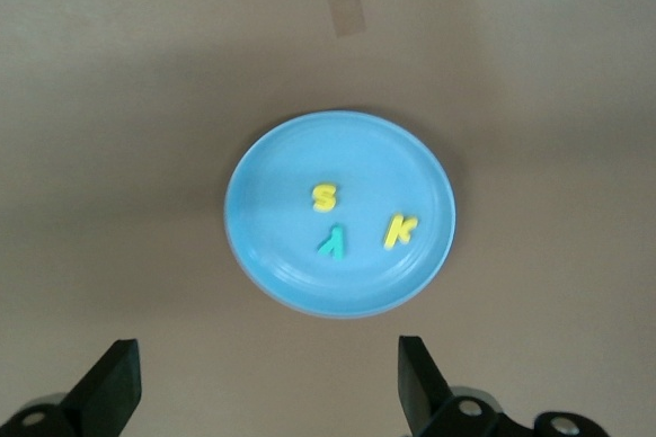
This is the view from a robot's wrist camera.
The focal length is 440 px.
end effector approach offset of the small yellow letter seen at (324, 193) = 0.22 m.
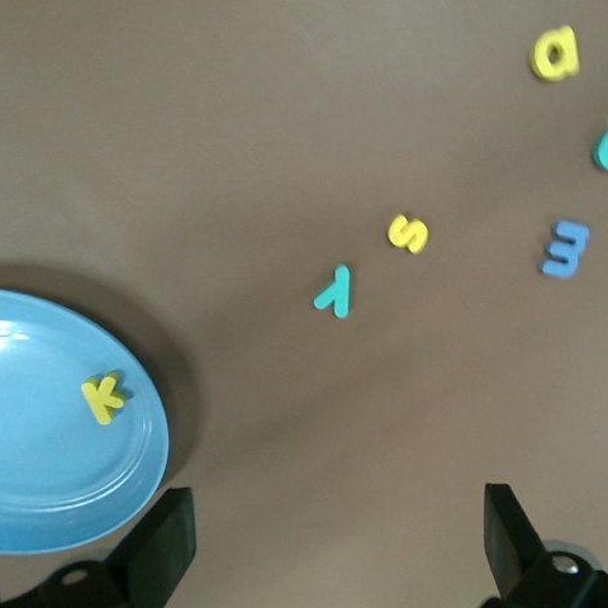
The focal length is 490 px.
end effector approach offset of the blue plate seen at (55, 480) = 0.18 m.
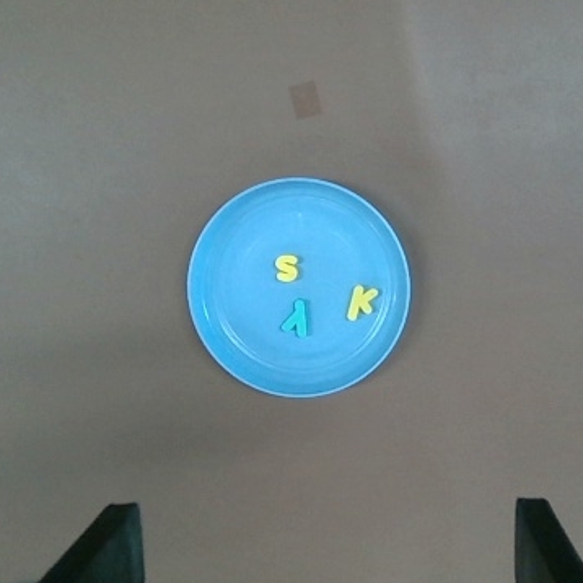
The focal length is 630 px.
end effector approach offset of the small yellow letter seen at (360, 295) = 0.42 m.
